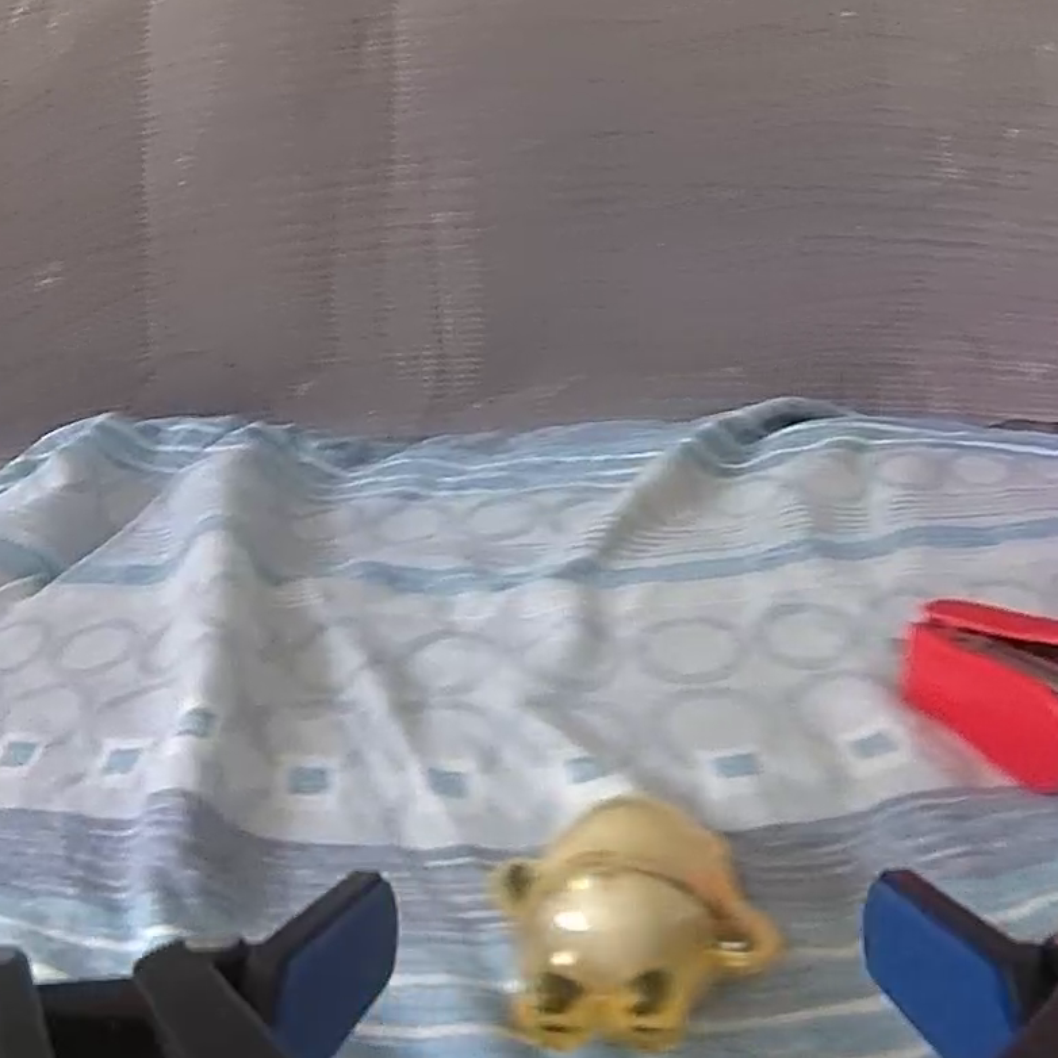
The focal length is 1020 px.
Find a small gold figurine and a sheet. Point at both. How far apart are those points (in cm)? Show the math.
Small gold figurine: at (627, 920), depth ≈ 15.9 cm
Sheet: at (76, 644), depth ≈ 27.7 cm
Gap across the image ≈ 17.9 cm
Depth gap = 27.7 - 15.9 = 11.8 cm
Distance = √(gap across the image² + depth gap²) = √(17.9² + 11.8²) = 21.4 cm
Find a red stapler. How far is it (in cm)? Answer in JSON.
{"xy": [1018, 693], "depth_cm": 22.0}
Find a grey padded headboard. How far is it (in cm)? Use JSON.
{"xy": [413, 61], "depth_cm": 36.1}
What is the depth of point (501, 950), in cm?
18.6
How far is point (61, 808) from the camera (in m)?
0.215
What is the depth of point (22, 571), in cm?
30.9
